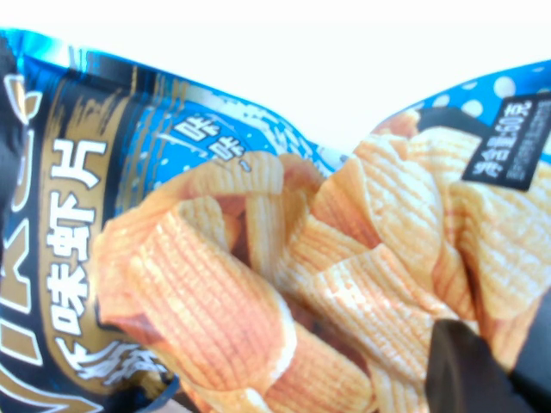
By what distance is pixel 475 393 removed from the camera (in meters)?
0.08

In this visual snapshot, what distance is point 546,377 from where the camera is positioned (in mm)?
95

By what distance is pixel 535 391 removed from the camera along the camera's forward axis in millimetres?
97

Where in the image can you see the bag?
(232, 284)

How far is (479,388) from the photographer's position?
8.5cm

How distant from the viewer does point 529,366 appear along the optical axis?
0.10 metres
